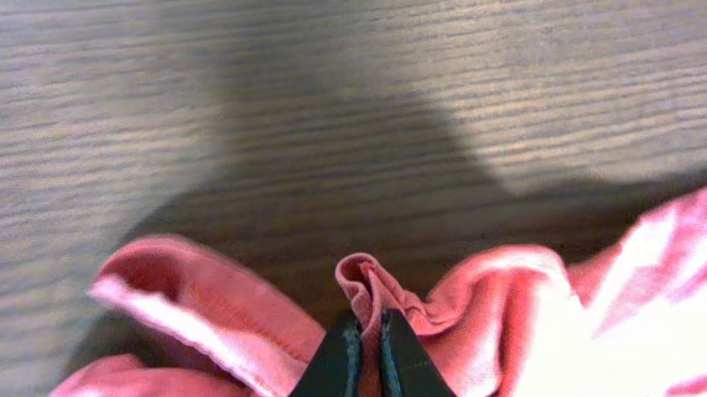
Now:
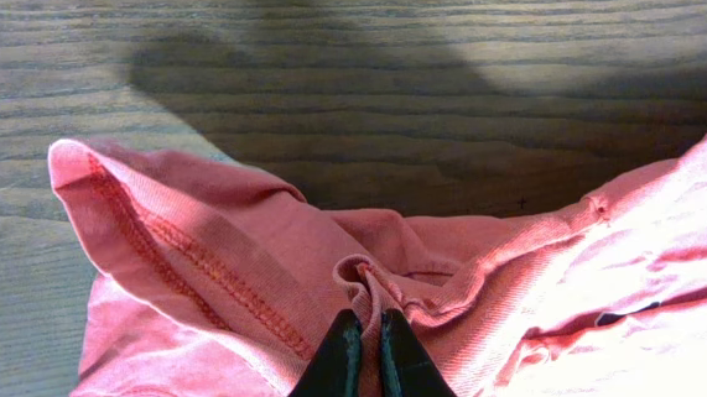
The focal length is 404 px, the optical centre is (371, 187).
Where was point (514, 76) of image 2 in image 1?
[476, 220]
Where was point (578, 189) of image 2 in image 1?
hidden
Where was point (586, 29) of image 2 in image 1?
[543, 164]
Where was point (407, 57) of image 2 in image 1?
[362, 215]
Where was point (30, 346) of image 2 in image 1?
out of view
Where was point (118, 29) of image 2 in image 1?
[54, 222]
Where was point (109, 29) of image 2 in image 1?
[44, 223]
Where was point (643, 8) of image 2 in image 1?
[597, 137]
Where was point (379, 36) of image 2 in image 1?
[330, 198]
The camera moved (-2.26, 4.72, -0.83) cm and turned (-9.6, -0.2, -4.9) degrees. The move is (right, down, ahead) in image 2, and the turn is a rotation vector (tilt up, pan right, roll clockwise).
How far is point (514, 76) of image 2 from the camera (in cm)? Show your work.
Same point in image 1: (476, 220)
Lens distortion: small
With the camera's turn undone = (476, 220) rotated by (9.6, 0.2, 4.9) degrees = (477, 161)
Disparity in y = 161 - 76 = 85 px
Pixels from centre = 161 - 187 = -26 px
Depth = (focal length * move down - pixels from centre * move ahead) / disparity = (404 * 4.72 - (-26) * (-0.83)) / 85 = (1906.88 - 21.58) / 85 = 1885.3 / 85 = 22.2 cm
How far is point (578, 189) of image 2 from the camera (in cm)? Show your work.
Same point in image 1: hidden, so can't triangulate
Depth ≈ 23.8 cm
